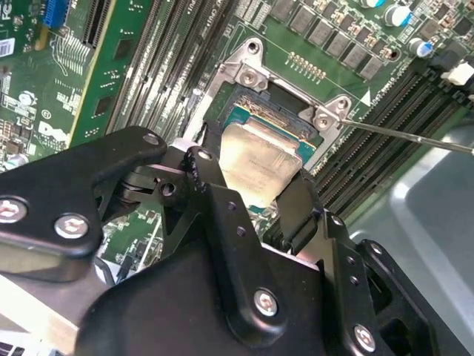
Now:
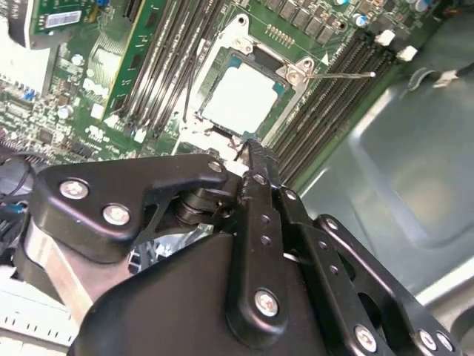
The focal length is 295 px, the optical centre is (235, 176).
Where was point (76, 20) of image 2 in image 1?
[8, 52]
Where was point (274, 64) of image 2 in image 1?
[296, 105]
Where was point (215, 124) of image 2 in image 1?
hidden
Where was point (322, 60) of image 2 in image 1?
[362, 99]
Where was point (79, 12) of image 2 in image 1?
[11, 40]
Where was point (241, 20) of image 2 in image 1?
[252, 46]
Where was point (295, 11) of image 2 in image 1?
[330, 34]
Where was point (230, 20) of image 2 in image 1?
[237, 46]
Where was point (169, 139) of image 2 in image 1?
hidden
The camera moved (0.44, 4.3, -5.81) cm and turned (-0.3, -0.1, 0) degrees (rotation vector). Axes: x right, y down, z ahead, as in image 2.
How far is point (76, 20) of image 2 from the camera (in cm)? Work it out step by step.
Match in image 1: (8, 52)
Lens distortion: small
Without the rotation = (8, 52) rotated by (0.3, 0.1, 0) degrees = (8, 50)
Disparity in x = 8 - 76 = -68 px
Pixels from centre = 8 - 235 = -227 px
Depth = (focal length * move right - pixels from centre * move ahead) / disparity = (295 * 0.44 - (-227) * (-5.81)) / (-68) = (129.8 - 1318.87) / (-68) = -1189.07 / (-68) = 17.5 cm
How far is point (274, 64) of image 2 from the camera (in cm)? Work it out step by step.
Match in image 1: (296, 105)
Lens distortion: small
Without the rotation = (296, 105) rotated by (0.3, 0.1, 0) degrees = (297, 103)
Disparity in y = 103 - 64 = 39 px
Pixels from centre = 103 - 176 = -73 px
Depth = (focal length * move down - pixels from centre * move ahead) / disparity = (295 * 4.3 - (-73) * (-5.81)) / 39 = (1268.5 - 424.13) / 39 = 844.37 / 39 = 21.7 cm
